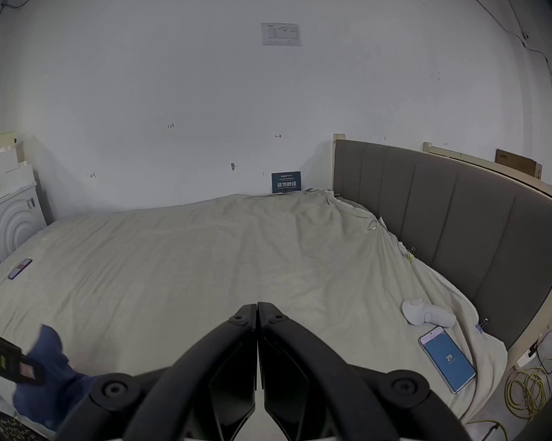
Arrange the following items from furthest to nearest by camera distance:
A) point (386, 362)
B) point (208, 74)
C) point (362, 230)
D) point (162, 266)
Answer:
point (208, 74), point (362, 230), point (162, 266), point (386, 362)

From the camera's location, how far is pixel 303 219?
79.7cm

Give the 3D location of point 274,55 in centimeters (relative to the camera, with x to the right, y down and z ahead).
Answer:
(1.1, -93.0, 90.8)

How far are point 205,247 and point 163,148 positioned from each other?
2.483 feet

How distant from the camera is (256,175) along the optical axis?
1.18m

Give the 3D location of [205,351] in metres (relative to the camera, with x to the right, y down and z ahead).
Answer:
(-0.025, 0.048, 0.061)

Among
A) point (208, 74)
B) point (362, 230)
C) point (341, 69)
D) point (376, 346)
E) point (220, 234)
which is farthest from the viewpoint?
point (341, 69)

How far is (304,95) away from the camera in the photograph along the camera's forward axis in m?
1.03

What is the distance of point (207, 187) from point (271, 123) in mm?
527

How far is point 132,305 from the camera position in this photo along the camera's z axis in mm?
402

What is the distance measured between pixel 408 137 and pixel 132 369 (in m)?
1.81

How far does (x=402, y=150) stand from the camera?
562 mm

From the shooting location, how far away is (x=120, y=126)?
904mm

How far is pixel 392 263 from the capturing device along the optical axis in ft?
1.64

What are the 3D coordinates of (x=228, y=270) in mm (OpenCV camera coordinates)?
(-129, 139, 540)

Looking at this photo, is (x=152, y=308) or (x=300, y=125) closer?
(x=152, y=308)

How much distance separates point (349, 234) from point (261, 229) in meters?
0.31

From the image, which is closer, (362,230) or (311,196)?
(362,230)

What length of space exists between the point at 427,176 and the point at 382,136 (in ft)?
3.00

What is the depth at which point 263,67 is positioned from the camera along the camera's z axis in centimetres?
93.1

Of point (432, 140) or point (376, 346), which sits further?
point (432, 140)

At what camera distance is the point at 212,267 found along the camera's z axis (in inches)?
21.71

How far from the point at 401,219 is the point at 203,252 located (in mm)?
645
